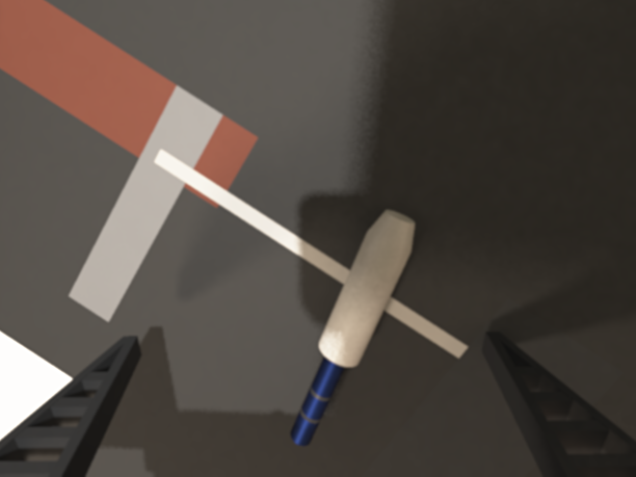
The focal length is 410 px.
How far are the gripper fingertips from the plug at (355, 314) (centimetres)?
Estimated at 1.6 cm.
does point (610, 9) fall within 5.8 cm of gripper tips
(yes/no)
No.
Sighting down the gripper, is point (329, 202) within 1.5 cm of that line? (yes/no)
No.
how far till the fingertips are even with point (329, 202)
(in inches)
Approximately 0.6 in.
